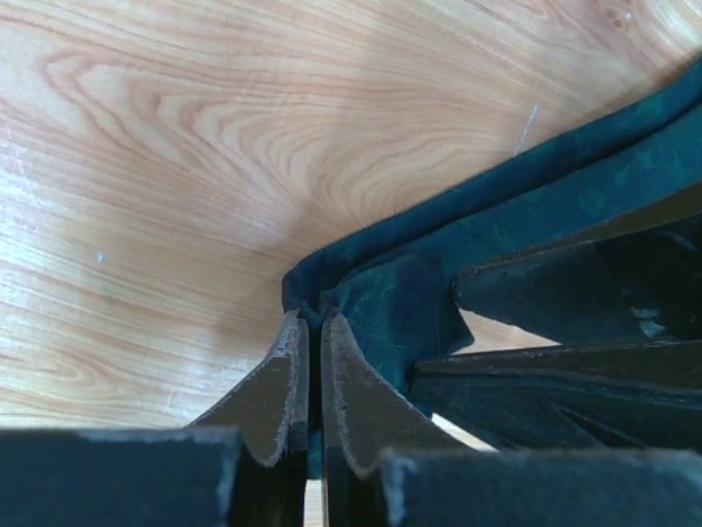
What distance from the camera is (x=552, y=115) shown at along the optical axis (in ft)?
0.759

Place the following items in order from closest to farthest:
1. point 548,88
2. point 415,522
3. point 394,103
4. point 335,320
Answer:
point 415,522 → point 335,320 → point 394,103 → point 548,88

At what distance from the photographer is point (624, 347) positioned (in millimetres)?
127

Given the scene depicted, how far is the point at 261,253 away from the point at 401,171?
5.9 cm

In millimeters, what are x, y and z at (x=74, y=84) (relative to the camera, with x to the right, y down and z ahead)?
(-78, -51, 156)

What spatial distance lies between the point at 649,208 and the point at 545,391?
62 millimetres

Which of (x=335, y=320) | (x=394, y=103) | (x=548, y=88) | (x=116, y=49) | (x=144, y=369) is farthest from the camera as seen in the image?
(x=548, y=88)

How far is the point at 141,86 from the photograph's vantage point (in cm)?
16.4

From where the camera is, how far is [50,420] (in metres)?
0.170

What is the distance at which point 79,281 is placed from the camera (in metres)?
0.166

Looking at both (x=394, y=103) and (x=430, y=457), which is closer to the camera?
(x=430, y=457)

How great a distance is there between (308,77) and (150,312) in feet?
0.301

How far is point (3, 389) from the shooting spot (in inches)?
6.39

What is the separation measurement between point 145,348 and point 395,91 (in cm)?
12.1

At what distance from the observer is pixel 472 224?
0.709 feet

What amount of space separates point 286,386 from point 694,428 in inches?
3.27

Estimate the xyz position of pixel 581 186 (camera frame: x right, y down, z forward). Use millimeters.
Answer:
(93, -31, 234)

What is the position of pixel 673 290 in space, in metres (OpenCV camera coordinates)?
(0.088, 0.007, 0.159)

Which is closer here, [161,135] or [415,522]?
[415,522]

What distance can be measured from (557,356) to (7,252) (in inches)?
5.88

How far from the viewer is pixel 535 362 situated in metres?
0.136

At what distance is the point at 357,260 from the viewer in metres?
0.199
